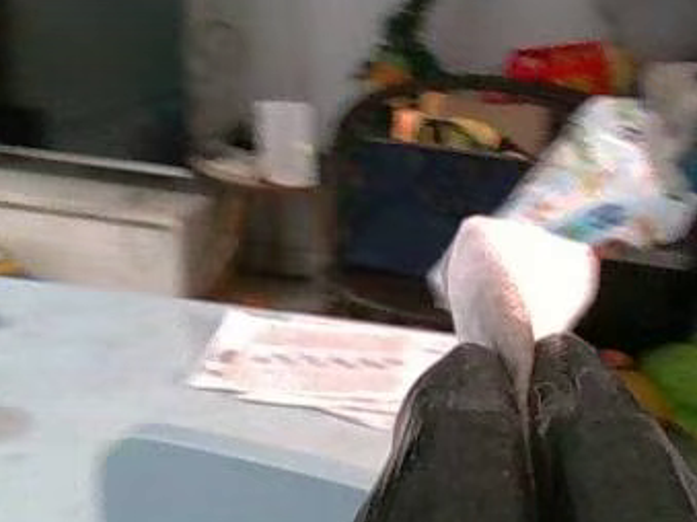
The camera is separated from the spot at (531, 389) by 3.2 inches.
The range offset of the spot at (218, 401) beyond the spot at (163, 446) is 14.9 inches.
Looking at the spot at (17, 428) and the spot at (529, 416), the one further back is the spot at (17, 428).
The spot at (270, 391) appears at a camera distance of 39.0 inches.
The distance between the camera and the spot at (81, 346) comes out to 42.2 inches.
